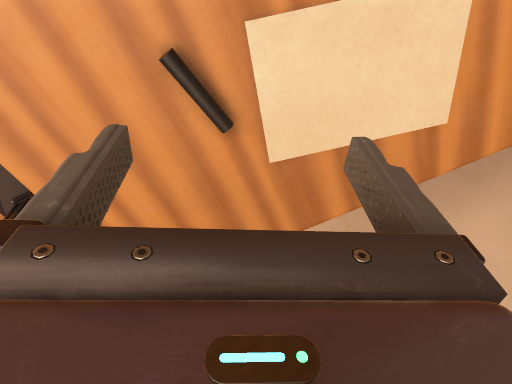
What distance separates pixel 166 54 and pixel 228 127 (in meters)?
0.082

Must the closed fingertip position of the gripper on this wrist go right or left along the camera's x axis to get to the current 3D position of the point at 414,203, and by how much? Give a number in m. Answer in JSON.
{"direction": "right", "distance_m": 0.065}

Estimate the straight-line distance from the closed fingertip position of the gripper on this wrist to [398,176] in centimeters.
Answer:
7.5

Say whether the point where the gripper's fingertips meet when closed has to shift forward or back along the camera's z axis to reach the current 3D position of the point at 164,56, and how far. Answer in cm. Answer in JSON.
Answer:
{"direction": "forward", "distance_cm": 9.5}

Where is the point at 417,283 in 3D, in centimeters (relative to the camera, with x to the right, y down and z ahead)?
(3.5, 2.0, 6.9)

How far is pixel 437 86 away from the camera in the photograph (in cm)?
32.1

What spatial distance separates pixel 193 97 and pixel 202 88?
0.037ft

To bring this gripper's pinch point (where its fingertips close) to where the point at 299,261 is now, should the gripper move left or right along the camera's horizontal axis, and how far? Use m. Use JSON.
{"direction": "right", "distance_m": 0.017}

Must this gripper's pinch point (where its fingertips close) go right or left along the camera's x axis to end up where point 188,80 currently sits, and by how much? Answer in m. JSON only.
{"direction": "left", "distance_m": 0.051}

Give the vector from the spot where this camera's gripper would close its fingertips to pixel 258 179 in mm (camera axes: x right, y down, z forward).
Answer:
(10, 8, 197)

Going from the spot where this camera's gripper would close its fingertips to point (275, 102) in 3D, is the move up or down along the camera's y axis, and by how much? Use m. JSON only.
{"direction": "up", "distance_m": 0.065}

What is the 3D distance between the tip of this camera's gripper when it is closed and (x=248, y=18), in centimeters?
15.9

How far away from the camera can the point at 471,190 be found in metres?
1.083

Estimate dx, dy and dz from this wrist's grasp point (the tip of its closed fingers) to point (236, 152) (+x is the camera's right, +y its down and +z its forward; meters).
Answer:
(-0.014, -0.020, 0.173)

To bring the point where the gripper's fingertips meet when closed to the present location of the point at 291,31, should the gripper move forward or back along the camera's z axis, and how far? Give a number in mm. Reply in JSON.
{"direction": "forward", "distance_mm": 110}

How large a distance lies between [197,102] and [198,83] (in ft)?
0.054

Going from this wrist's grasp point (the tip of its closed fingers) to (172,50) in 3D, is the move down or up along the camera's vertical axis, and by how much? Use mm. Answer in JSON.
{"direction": "up", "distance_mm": 94}

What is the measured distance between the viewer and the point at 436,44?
0.970ft

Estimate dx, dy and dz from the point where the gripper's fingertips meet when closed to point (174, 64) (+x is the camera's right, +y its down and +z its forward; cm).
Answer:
(-6.1, -8.3, 10.0)

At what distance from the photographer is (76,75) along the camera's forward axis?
0.271m
